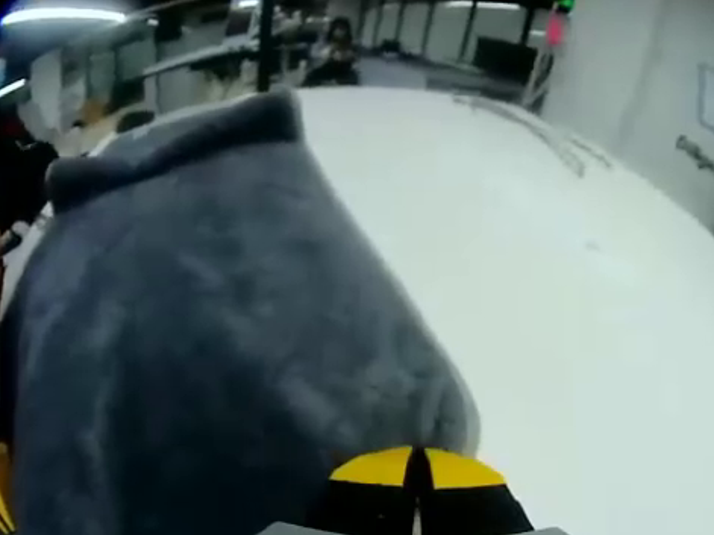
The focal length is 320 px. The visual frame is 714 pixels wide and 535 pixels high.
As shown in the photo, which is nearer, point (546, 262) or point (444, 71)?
point (546, 262)

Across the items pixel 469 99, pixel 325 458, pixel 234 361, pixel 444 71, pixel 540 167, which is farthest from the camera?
pixel 444 71

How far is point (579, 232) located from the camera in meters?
0.267

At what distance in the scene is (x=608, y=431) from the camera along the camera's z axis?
0.113 m

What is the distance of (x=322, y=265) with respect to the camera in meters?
0.190

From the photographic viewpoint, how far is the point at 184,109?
0.584m

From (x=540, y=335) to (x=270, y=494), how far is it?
6.41 inches

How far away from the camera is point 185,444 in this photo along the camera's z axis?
0.105 meters

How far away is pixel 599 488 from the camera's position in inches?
3.54

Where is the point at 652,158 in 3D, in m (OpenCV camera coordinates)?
(2.111, -0.916, 1.540)

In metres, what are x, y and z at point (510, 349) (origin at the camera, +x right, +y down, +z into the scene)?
(0.082, 0.043, 0.156)

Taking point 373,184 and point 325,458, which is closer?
point 325,458

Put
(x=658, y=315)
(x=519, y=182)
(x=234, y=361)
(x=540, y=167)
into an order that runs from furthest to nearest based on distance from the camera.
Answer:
(x=540, y=167)
(x=519, y=182)
(x=658, y=315)
(x=234, y=361)

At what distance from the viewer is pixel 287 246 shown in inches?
7.97

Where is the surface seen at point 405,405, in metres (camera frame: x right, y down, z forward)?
(0.020, 0.058, 0.127)

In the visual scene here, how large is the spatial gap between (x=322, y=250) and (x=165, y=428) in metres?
0.135

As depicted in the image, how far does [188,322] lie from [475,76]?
2490 mm

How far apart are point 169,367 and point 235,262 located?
76mm

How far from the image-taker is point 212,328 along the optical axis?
0.494ft

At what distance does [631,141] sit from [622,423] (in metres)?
2.659

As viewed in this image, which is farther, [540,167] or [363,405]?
[540,167]

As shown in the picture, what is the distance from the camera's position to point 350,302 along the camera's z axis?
0.560 ft

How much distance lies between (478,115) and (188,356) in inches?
28.02
